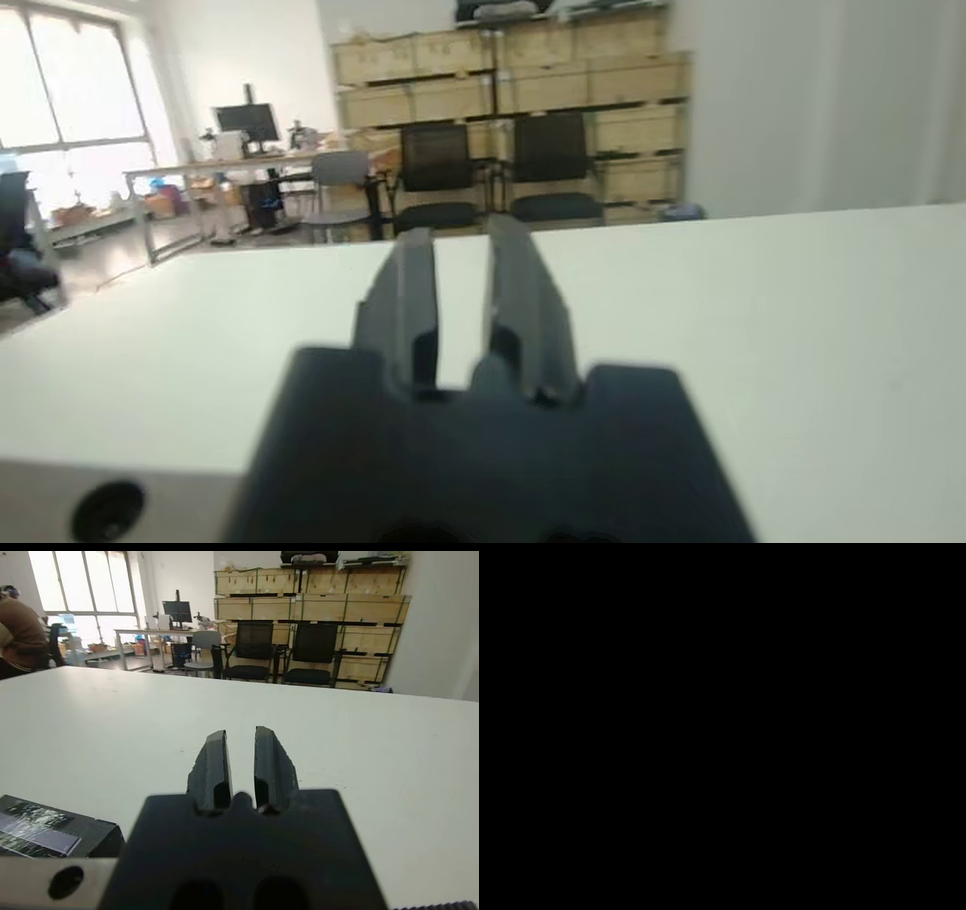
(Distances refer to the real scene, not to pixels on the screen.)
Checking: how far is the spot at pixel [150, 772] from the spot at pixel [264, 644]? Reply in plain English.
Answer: distance from the spot at pixel [150, 772] to the spot at pixel [264, 644] is roughly 8.4 ft
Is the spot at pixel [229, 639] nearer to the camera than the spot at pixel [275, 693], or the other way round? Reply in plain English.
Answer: Checking the spot at pixel [275, 693] against the spot at pixel [229, 639], the one with less depth is the spot at pixel [275, 693].
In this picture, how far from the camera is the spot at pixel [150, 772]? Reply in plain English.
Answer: From the lens, the spot at pixel [150, 772] is about 0.8 ft away.
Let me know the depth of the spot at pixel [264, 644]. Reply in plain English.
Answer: The spot at pixel [264, 644] sits 8.2 ft from the camera.
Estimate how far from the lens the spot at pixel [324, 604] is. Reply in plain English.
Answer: Along the camera's viewing axis, the spot at pixel [324, 604] is 7.8 ft out.
